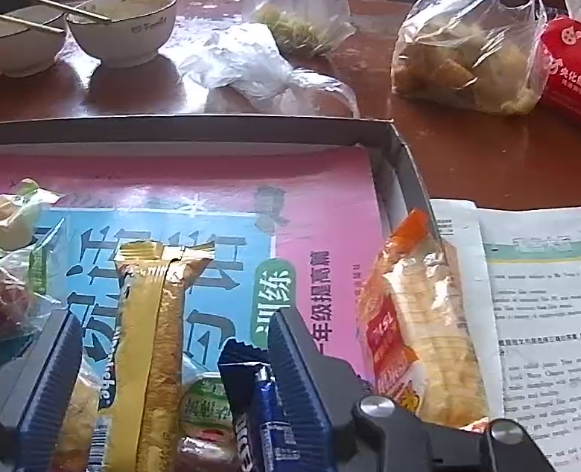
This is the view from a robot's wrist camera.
Locate the blue packet with one point.
=> (273,455)
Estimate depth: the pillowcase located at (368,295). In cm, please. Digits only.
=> no pillowcase in this image
Estimate the camera's range to pixel (25,262). In cm, please. Digits only.
=> 16.7
Does the photo show a long gold wafer bar?
=> yes
